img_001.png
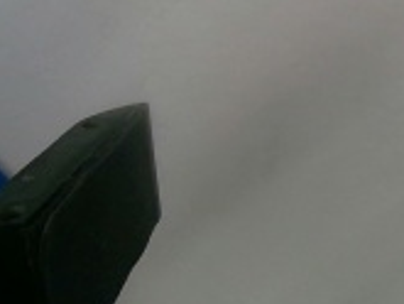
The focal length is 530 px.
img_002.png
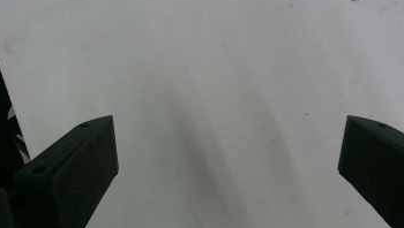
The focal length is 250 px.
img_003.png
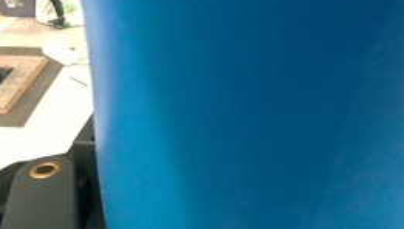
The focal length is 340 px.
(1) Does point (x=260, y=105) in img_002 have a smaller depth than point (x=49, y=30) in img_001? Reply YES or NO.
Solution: YES
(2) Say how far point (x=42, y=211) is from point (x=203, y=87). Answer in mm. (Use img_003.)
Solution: 44
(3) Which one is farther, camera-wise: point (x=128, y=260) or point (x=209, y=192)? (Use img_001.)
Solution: point (x=209, y=192)
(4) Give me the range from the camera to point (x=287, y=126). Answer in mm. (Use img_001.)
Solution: 182
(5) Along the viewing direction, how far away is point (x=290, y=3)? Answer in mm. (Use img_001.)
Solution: 170
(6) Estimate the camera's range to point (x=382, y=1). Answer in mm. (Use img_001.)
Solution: 165
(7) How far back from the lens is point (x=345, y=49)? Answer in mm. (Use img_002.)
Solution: 151
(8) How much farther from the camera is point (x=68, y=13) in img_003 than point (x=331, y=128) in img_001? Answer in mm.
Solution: 2104
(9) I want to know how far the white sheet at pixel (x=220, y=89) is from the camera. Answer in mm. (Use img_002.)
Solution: 155
